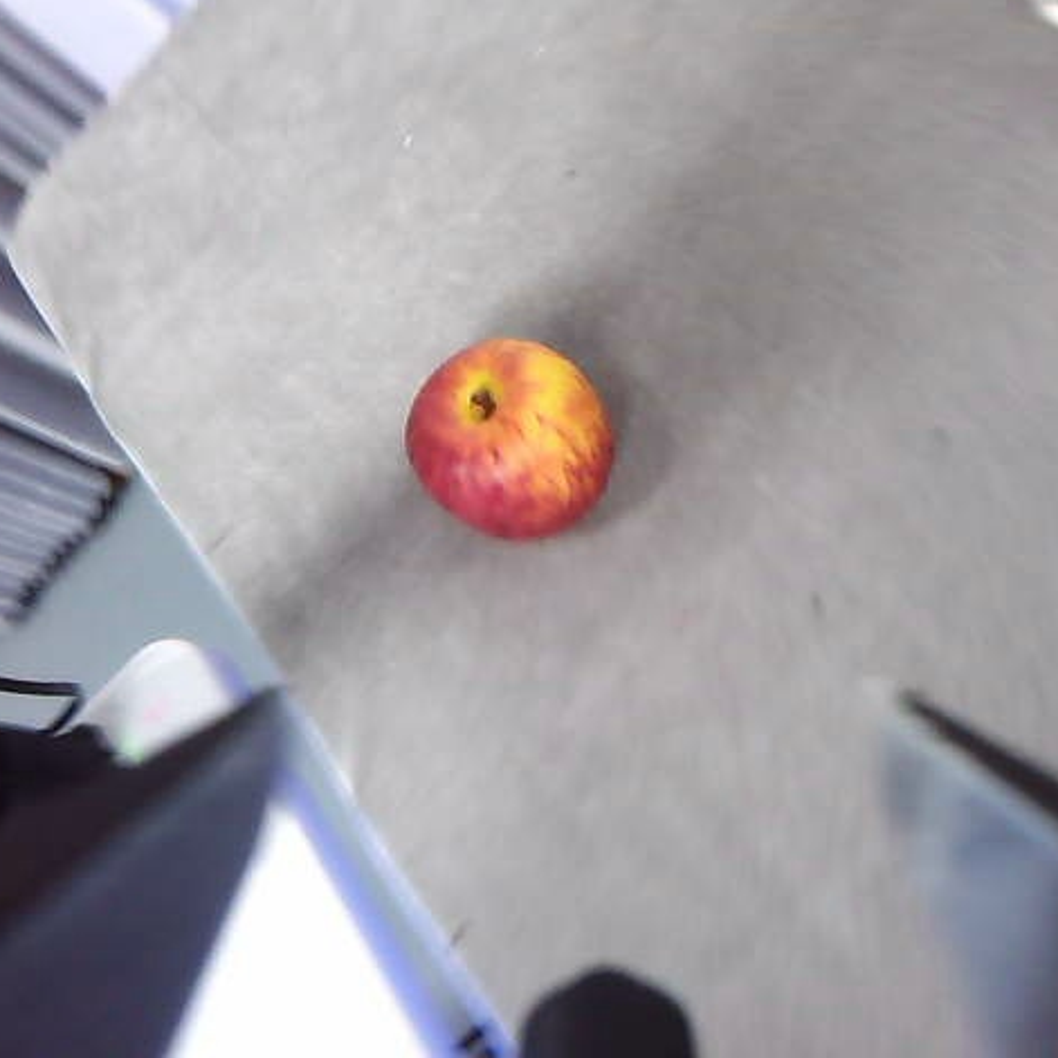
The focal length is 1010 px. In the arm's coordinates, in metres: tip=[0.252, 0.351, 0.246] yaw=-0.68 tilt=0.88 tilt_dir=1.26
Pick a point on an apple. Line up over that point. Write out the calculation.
Apple: pixel (508, 427)
Where the gripper would land: (863, 876)
Offset right in the picture ≈ -0.099 m
Offset up in the picture ≈ 0.148 m
Picture right, in the arm's axes = (cos(yaw), sin(yaw)) = (cos(-0.68), sin(-0.68)) = (0.778, -0.629)
Picture up, in the arm's axes = (-sin(yaw), cos(yaw)) = (0.629, 0.778)
Move = offset right × picture right + offset up × picture up = -0.099 × (0.778, -0.629) + 0.148 × (0.629, 0.778) = (0.016, 0.177) m
New position = tip + move = (0.252, 0.351) + (0.016, 0.177) = (0.268, 0.528) m
Length of the move = √(0.016² + 0.177²) = 0.178 m
Lined up before the move (within 0.02 m)? 0.178 ≥ 0.02, so no
